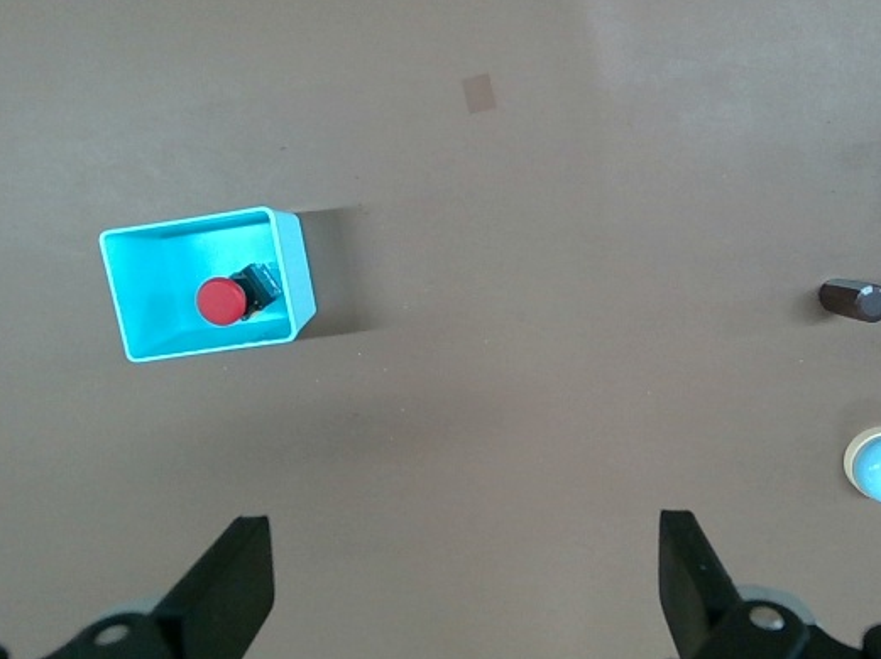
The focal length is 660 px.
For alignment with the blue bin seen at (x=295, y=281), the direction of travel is left.
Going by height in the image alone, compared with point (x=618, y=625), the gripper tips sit higher.
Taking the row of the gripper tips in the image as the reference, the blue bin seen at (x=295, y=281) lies above it.
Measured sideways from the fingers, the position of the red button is 0.213 meters to the left.
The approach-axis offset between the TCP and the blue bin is 0.379 meters.
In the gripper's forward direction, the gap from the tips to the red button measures 0.346 meters.
